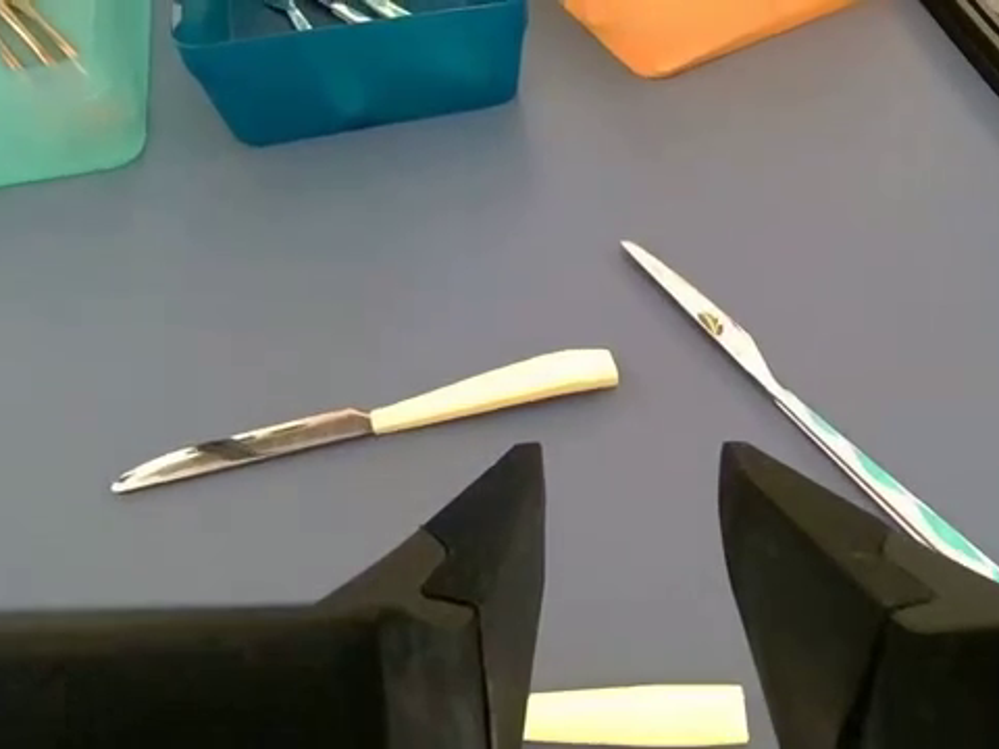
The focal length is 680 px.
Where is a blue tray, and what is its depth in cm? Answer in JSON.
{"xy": [346, 65], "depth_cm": 35.4}
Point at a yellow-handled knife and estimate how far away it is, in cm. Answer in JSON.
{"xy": [379, 423], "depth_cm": 29.1}
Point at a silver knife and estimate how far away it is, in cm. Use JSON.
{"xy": [793, 419], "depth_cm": 30.0}
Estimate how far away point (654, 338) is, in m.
0.32
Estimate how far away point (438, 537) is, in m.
0.07
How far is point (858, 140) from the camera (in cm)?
40.0
